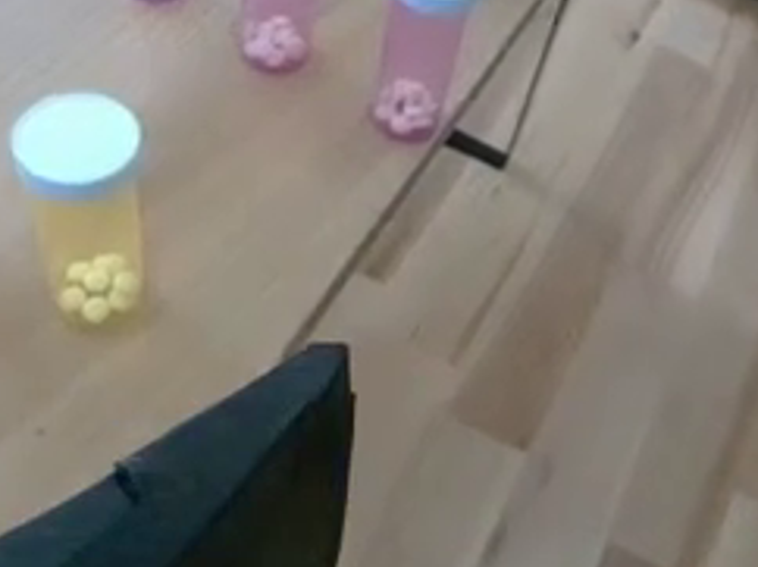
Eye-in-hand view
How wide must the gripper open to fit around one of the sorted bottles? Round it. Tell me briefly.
About 2 centimetres.

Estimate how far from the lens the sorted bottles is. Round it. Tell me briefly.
It's about 22 centimetres away.

